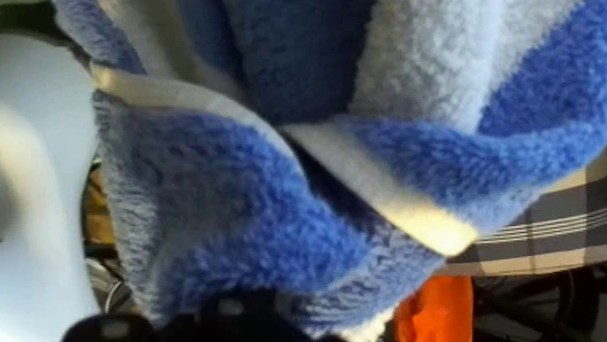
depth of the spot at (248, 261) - 12.8 cm
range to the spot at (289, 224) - 13.0 cm
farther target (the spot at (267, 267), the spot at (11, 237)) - the spot at (11, 237)
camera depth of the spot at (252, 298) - 12.2 cm
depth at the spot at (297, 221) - 13.1 cm
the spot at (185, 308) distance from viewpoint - 12.5 cm
